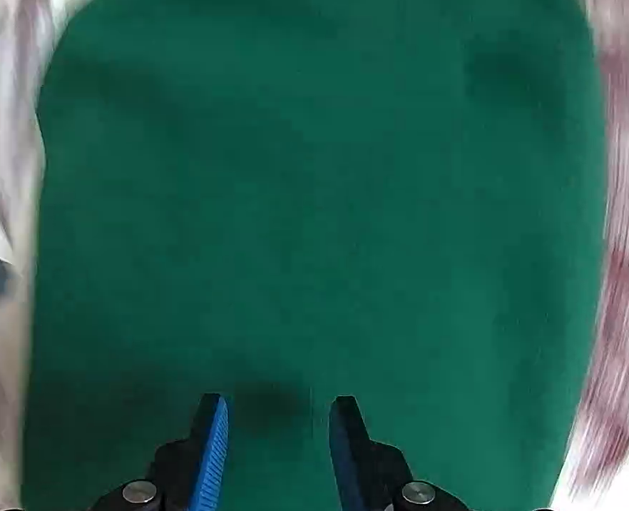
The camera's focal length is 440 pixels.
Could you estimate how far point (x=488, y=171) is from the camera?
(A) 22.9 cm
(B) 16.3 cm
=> B
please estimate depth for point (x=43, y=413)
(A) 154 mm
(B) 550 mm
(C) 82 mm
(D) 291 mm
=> A
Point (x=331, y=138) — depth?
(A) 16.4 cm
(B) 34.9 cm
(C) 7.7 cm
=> A
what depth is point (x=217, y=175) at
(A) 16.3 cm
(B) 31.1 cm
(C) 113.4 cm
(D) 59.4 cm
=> A
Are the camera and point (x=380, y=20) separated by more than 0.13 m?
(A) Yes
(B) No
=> A
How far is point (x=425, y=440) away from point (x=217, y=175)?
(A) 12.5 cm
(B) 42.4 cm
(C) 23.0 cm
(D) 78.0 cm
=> A
